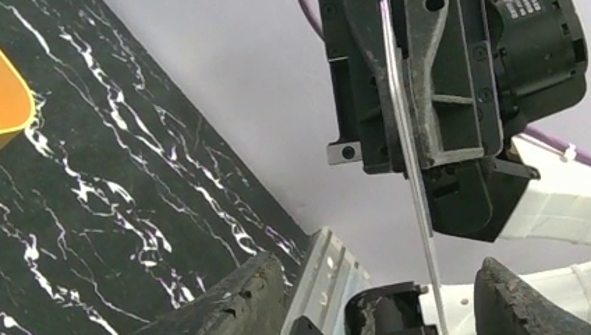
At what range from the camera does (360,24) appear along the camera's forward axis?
23.9cm

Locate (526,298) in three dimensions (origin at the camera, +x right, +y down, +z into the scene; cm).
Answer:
(4.3, 2.4, 10.6)

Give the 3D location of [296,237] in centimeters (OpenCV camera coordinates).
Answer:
(0.4, 8.6, 73.9)

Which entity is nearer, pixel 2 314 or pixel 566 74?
pixel 566 74

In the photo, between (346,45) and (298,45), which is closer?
(346,45)

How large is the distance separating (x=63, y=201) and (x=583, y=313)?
411 mm

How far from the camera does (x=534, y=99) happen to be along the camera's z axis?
34.0 cm

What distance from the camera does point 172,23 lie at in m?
0.739

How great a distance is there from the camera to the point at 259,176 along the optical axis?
2.530ft

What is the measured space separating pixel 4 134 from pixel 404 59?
0.969ft

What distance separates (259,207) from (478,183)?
0.394 metres

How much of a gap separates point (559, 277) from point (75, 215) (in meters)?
0.386

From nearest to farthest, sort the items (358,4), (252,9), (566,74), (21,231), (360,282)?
(358,4), (566,74), (21,231), (252,9), (360,282)

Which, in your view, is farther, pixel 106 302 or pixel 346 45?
pixel 106 302

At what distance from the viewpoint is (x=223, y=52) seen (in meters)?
0.738

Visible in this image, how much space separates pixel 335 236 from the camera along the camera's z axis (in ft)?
2.641

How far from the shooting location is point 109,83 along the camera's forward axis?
2.037 feet

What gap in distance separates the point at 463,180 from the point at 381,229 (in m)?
0.443

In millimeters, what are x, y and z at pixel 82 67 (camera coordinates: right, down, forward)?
(-195, -92, 603)

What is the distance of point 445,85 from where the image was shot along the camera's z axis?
0.249 m

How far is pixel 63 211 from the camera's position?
475 mm

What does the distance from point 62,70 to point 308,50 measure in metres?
0.266

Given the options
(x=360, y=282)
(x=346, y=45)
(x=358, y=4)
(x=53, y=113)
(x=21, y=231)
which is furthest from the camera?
(x=360, y=282)
